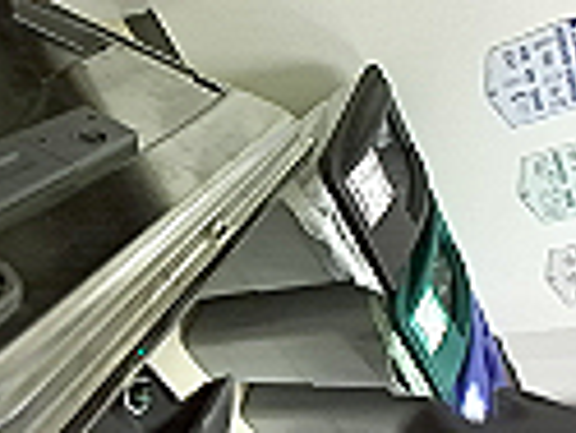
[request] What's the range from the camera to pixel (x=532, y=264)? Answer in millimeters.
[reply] About 1228 millimeters from the camera.
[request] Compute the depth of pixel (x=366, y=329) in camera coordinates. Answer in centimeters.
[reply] Close to 83.4 centimeters.
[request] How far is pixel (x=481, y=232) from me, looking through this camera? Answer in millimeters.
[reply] Approximately 1239 millimeters.
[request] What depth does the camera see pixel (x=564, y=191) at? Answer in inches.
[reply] Looks like 42.7 inches.
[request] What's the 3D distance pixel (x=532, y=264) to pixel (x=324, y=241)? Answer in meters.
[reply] About 0.847 meters, straight-line.
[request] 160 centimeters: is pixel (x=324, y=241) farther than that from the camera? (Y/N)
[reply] N
